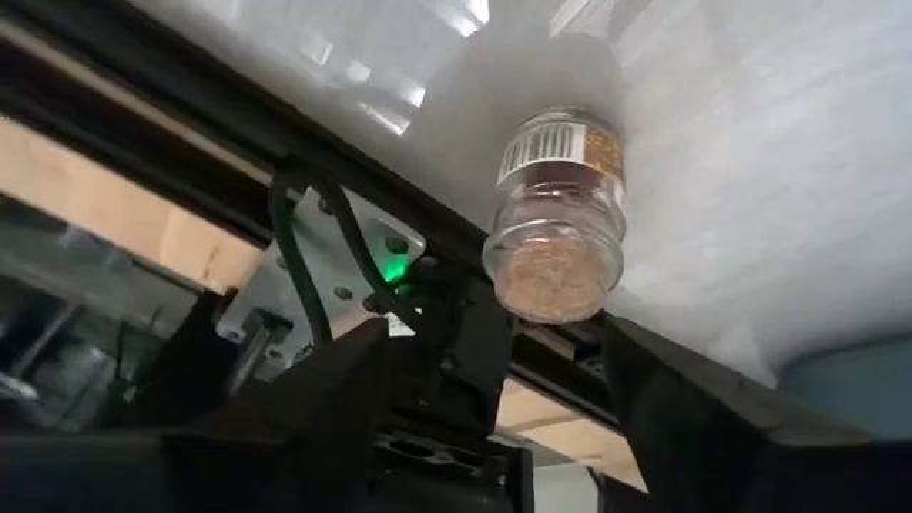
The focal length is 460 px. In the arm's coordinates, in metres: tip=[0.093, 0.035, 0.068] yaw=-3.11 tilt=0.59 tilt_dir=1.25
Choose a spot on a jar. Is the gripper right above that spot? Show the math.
Jar: pixel (552, 257)
Where the gripper would land: (517, 261)
Gap right in the picture ≈ 0.008 m
Gap up in the picture ≈ 0.005 m
Picture right, in the arm's axes = (cos(yaw), sin(yaw)) = (cos(-3.11), sin(-3.11)) = (-1.000, -0.032)
Picture up, in the arm's axes = (-sin(yaw), cos(yaw)) = (0.032, -1.000)
Move = gap right * picture right + gap up * picture up = 0.008 * (-1.000, -0.032) + 0.005 * (0.032, -1.000) = (-0.008, -0.005) m
Goal = tip + move = (0.093, 0.035) + (-0.008, -0.005) = (0.085, 0.030) m
Length of the move = sqrt((-0.008)^2 + (-0.005)^2) = 0.009 m
Lined up (within 0.02 m)? 0.009 < 0.02, so yes
